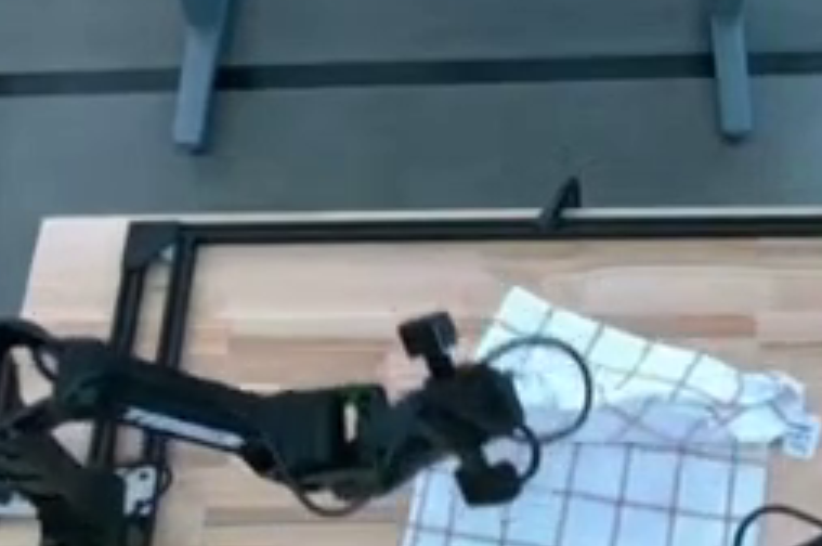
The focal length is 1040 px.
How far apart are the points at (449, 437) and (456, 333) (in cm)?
15.2
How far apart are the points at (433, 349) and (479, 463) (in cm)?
11.7
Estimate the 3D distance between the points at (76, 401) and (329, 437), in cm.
19.3
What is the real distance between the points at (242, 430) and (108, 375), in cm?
10.5
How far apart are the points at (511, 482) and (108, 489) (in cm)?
35.3
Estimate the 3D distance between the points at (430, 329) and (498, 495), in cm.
16.3
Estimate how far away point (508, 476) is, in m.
0.942
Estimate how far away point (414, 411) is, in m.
0.787
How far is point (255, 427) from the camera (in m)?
0.773
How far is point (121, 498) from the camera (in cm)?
93.5
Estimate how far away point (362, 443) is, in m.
0.814
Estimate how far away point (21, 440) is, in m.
0.693
